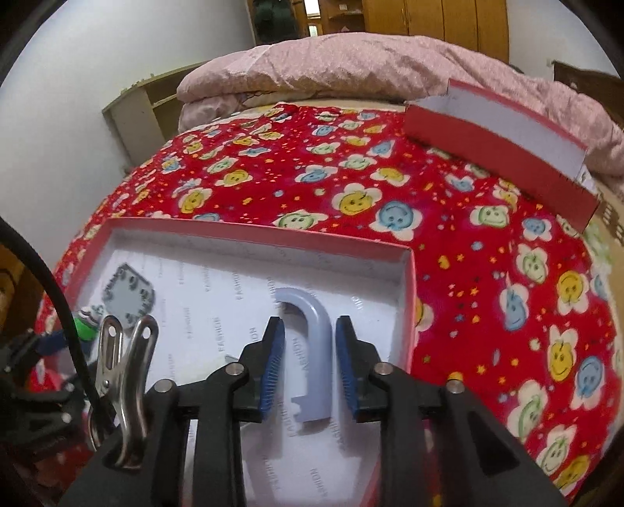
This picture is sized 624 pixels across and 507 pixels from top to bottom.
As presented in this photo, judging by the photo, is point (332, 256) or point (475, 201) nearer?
point (332, 256)

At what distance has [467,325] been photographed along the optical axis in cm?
10.9

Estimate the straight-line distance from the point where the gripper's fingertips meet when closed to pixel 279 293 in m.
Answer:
0.028

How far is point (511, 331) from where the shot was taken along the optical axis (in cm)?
10.4

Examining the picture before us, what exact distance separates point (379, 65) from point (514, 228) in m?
0.521

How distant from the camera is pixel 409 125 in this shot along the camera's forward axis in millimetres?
262

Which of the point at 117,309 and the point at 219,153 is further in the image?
the point at 219,153

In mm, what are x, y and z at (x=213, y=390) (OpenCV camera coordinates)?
(-31, 40, 64)

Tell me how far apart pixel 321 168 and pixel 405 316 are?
176 millimetres

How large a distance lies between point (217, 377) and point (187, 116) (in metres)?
0.854

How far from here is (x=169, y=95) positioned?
0.995 m

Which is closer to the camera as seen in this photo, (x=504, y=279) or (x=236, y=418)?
(x=236, y=418)

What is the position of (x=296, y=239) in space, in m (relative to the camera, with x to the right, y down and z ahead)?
(-0.009, -0.013, 0.137)

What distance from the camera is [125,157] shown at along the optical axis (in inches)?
42.14

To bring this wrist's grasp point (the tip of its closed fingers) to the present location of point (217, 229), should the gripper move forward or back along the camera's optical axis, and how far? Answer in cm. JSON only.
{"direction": "forward", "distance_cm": 2.1}

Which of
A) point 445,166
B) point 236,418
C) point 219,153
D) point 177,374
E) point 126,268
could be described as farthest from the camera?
point 219,153

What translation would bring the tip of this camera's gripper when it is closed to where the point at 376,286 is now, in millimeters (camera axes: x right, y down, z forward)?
(37, -22, 10)

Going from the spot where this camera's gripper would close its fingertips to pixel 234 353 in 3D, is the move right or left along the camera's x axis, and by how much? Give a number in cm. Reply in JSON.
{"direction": "left", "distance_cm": 4.7}

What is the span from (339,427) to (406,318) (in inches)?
2.58

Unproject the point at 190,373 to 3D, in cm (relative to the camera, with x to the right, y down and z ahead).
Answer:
(-7.6, 6.9, 12.4)

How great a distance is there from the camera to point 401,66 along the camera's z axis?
411mm

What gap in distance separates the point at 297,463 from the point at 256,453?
23 millimetres

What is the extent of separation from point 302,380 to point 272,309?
1.81 inches

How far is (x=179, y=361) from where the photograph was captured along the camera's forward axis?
0.129 metres

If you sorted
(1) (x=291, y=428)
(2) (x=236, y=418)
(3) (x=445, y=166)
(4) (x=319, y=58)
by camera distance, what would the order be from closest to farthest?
(2) (x=236, y=418)
(1) (x=291, y=428)
(3) (x=445, y=166)
(4) (x=319, y=58)

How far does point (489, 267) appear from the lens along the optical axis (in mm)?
121

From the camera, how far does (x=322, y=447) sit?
0.096 meters
